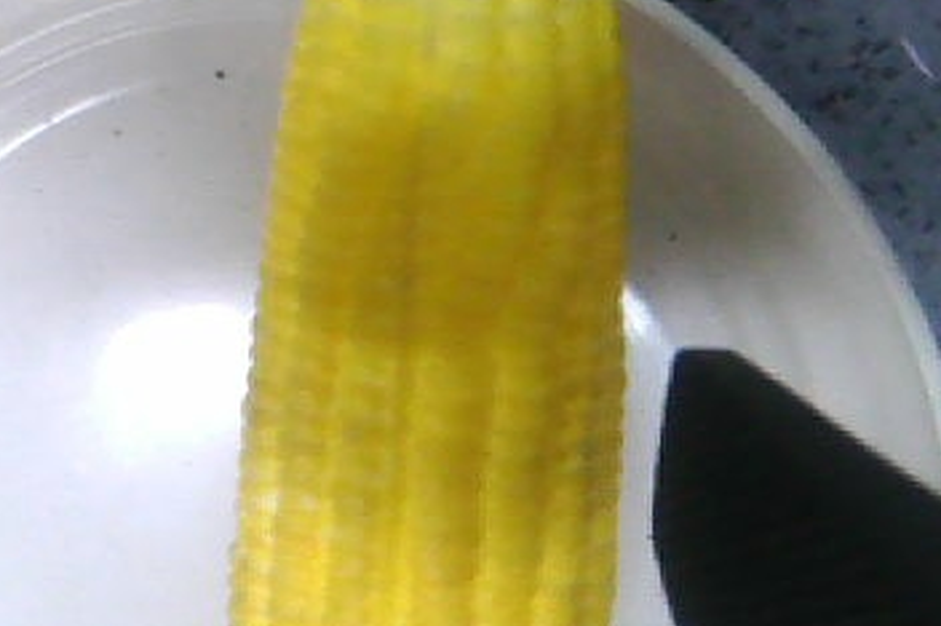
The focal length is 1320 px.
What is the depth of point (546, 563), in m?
0.15
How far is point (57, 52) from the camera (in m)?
0.19
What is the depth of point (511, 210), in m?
0.14
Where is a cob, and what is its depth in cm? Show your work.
Location: (423, 560)
Edge pixels: (266, 237), (623, 258)
Span in the image = sqrt((623 - 266)^2 + (258 - 237)^2) = 358 px
Real span ≈ 4.1 cm
Distance from the camera = focal length * real span / span in the image = 1320 * 4.1 / 358 = 15.1 cm
